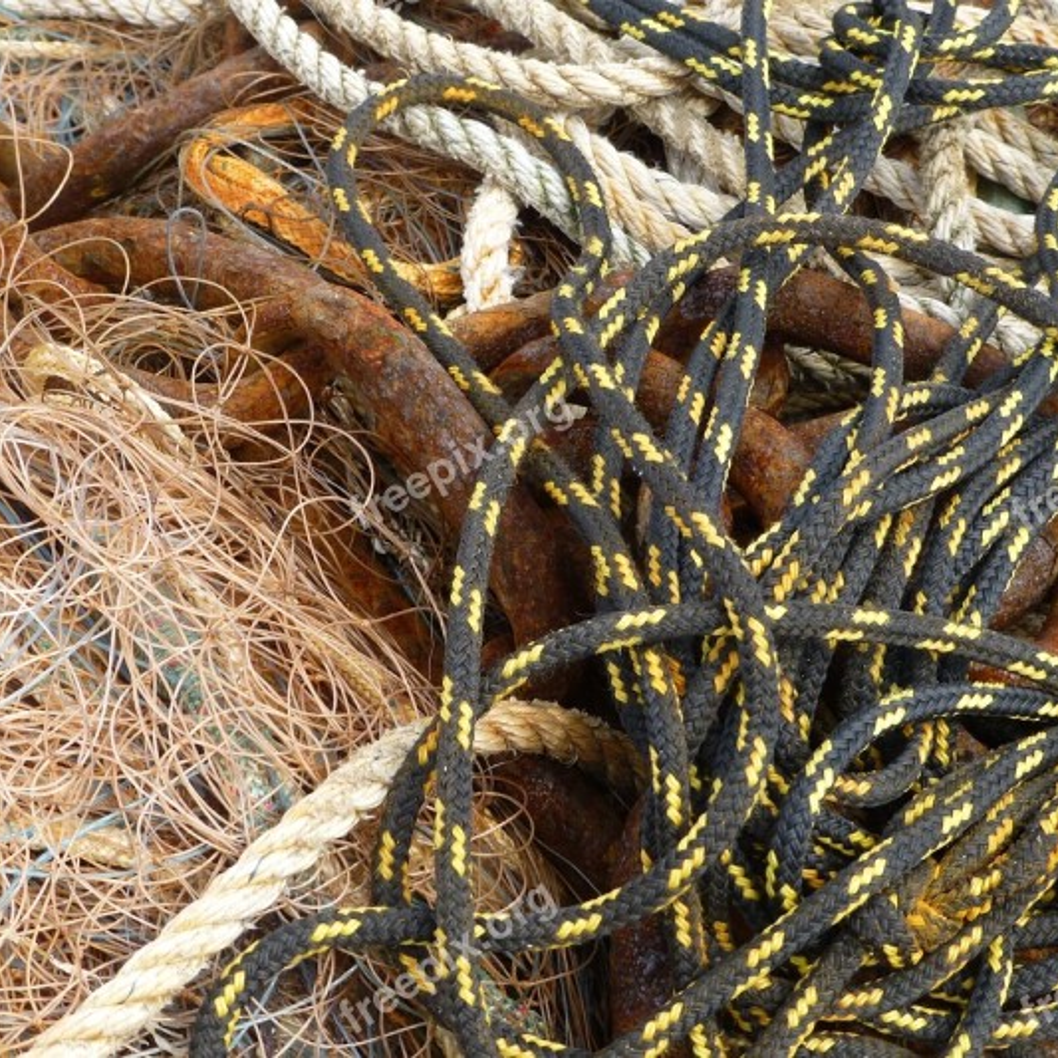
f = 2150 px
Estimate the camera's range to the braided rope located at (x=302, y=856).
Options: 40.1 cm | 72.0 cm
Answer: 72.0 cm
